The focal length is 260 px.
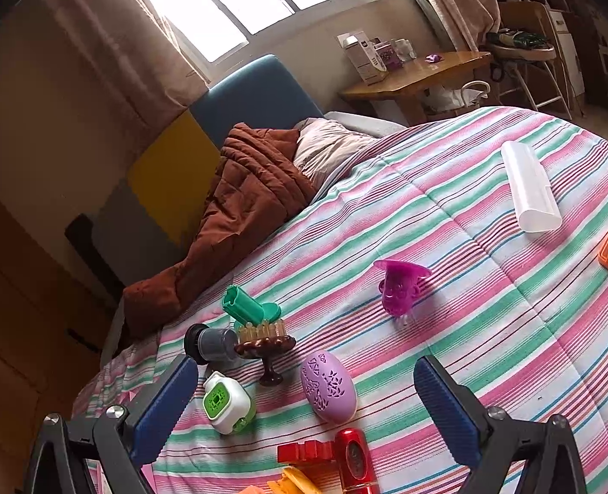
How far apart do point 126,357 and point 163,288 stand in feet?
0.85

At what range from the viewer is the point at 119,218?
0.92 m

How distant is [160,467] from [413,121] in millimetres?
1037

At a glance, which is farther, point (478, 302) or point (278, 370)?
point (278, 370)

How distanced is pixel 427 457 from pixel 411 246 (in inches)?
8.44

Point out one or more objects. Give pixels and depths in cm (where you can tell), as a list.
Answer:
- purple oval case (328, 386): 19.0 cm
- white case (530, 188)
- red cylinder (355, 467): 13.2 cm

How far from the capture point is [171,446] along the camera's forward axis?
0.786 ft

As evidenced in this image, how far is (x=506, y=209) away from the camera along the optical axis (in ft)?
0.75

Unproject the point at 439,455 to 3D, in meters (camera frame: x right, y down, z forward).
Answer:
(0.096, 0.141, 0.121)

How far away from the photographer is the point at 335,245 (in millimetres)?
354

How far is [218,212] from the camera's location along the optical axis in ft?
1.74

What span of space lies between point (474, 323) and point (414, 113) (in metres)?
0.77

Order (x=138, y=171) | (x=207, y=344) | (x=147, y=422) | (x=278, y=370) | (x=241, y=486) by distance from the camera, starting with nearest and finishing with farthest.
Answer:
(x=147, y=422)
(x=241, y=486)
(x=278, y=370)
(x=207, y=344)
(x=138, y=171)

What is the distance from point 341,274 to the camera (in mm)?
313

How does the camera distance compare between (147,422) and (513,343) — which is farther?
(513,343)

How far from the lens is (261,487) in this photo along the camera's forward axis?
163mm

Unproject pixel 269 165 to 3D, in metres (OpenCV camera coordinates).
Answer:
(-0.069, -0.166, 0.514)

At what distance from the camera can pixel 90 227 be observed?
1.03m
